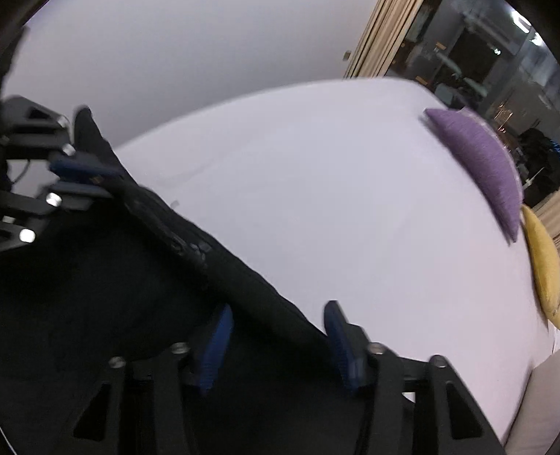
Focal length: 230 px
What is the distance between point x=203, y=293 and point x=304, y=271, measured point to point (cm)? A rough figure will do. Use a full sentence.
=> Point x=203, y=293 and point x=304, y=271 sit about 8 cm from each other.
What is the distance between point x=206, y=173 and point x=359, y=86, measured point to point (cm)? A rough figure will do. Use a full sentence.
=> Point x=206, y=173 and point x=359, y=86 sit about 42 cm from each other.
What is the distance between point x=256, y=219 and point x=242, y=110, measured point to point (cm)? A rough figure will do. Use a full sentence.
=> Point x=256, y=219 and point x=242, y=110 sit about 16 cm from each other.
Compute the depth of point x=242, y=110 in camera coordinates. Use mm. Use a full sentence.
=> From the viewpoint of this photo, point x=242, y=110 is 260 mm away.
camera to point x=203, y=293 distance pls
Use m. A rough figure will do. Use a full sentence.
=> Point x=203, y=293 lies at roughly 0.14 m from the camera.
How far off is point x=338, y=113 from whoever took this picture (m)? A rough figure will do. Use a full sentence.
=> Along the camera's viewing axis, point x=338, y=113 is 0.32 m out.
